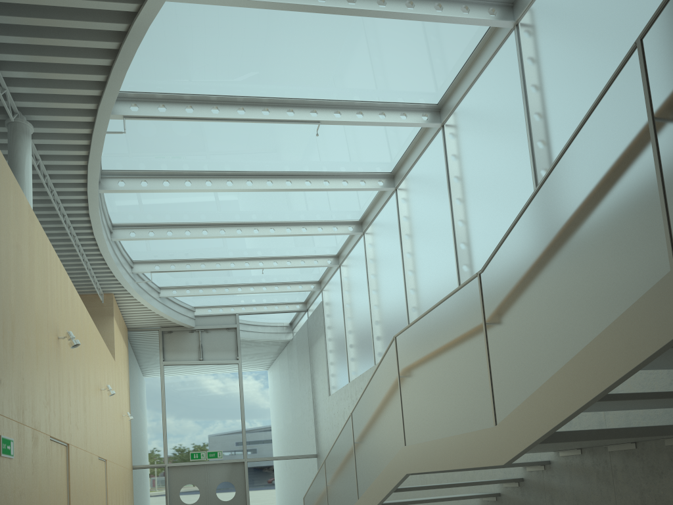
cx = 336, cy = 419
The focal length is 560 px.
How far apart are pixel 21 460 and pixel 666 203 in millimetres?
4602

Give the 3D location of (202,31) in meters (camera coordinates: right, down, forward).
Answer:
(-1.32, -3.83, 5.51)

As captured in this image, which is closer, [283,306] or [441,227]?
[441,227]

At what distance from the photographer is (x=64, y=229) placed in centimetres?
829

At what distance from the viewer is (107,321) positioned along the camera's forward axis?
37.0 feet

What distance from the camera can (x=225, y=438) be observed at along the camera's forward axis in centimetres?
1453

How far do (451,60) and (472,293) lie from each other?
432 centimetres

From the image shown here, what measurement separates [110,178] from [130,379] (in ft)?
23.0

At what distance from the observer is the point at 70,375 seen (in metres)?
6.62

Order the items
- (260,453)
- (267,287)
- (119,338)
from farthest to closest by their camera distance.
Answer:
(260,453), (267,287), (119,338)

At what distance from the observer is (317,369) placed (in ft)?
48.0

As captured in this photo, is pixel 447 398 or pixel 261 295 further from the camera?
pixel 261 295

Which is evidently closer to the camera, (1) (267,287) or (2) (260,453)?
(1) (267,287)

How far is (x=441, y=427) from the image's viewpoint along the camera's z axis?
4237 millimetres

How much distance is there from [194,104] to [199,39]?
0.95 metres

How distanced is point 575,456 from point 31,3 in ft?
19.2

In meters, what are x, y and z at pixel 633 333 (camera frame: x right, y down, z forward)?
(1.27, -0.37, 2.38)

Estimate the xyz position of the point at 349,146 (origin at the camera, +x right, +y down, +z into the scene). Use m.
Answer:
(0.18, -3.89, 7.96)

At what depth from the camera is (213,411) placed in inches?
572

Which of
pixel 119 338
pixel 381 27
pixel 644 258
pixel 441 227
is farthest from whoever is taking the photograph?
pixel 119 338

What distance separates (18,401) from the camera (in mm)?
4457

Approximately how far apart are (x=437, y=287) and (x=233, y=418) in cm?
824

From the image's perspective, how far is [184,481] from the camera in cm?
1417
